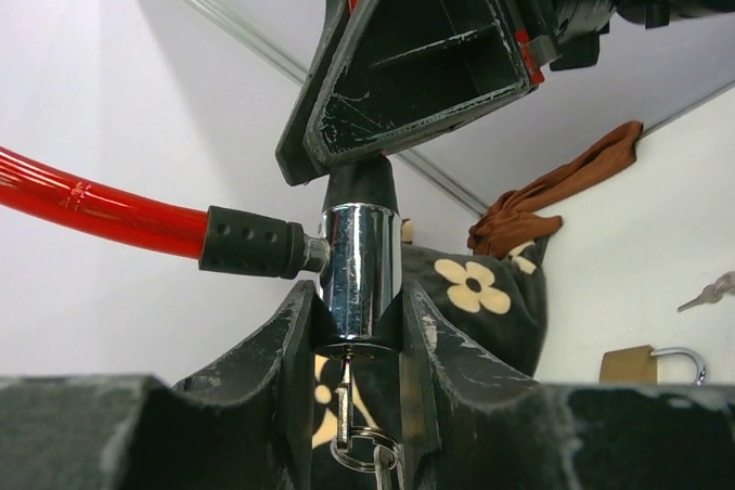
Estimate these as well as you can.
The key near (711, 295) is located 18 inches from the end effector's fingertips.
